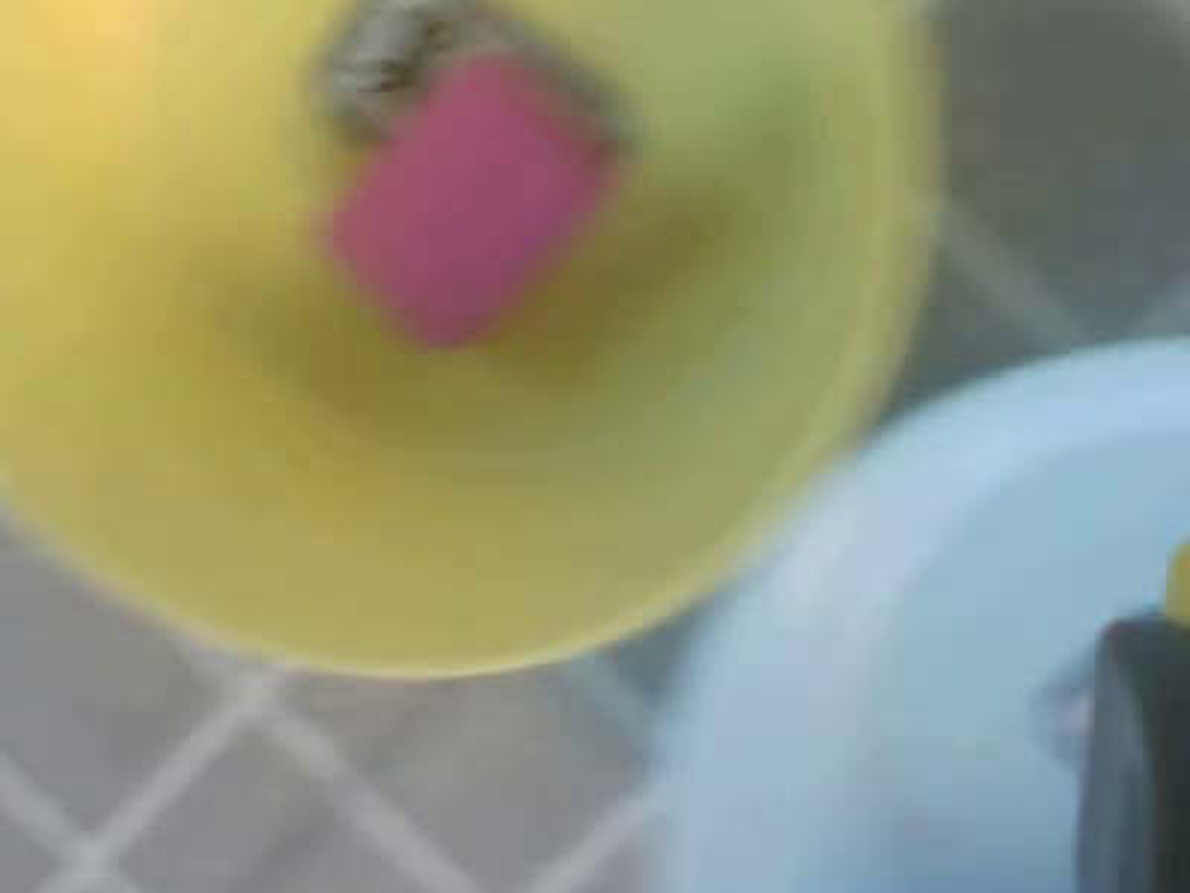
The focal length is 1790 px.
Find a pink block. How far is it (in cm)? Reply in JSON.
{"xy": [492, 177], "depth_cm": 21.4}
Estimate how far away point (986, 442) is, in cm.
20.8
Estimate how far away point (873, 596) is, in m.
0.213
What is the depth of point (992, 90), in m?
0.215
